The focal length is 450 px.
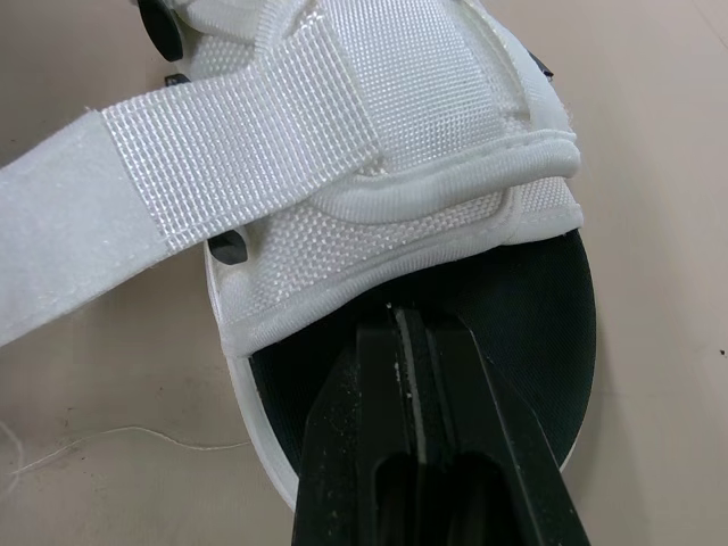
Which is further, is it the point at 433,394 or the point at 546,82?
the point at 546,82

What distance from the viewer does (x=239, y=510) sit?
0.330 feet

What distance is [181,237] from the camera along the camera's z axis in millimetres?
71

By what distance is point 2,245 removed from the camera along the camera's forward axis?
70mm

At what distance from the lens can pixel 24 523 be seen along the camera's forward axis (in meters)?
0.094

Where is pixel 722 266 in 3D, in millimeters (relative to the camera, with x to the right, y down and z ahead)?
(136, -3, 165)

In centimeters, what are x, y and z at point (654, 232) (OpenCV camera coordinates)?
(11.1, -1.6, 16.7)

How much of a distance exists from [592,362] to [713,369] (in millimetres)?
55

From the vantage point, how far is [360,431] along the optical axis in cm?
5.8

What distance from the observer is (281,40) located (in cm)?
7.9

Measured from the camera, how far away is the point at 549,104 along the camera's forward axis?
0.097 m

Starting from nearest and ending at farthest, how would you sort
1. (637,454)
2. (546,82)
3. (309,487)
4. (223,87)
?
(309,487) → (223,87) → (546,82) → (637,454)

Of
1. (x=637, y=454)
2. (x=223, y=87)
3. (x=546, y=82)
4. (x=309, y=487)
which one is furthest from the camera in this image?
(x=637, y=454)

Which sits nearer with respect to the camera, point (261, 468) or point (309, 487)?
point (309, 487)

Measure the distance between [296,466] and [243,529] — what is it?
0.020 m

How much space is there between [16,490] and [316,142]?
3.95 inches

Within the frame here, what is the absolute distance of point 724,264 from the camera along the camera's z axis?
166 mm

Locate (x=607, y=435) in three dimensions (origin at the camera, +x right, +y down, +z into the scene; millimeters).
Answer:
(69, 45, 124)

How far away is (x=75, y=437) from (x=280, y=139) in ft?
0.281

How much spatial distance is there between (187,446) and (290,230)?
0.202ft

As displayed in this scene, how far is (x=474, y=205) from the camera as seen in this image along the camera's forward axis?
0.086m

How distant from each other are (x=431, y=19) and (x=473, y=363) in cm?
7.0

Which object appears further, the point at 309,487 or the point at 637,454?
the point at 637,454
